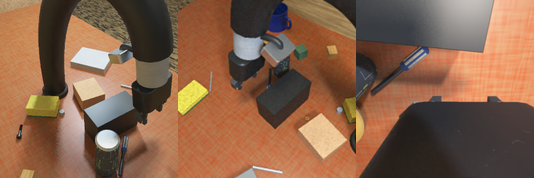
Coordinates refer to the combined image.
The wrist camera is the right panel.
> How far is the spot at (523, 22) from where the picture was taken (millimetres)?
226 mm
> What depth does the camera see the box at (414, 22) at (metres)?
0.136 m
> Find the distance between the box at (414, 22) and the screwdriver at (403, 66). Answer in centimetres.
10.4 cm
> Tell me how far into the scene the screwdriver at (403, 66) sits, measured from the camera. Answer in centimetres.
23.1 cm
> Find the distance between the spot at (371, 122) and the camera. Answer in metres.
0.290 m
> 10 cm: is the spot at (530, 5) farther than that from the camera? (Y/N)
Y
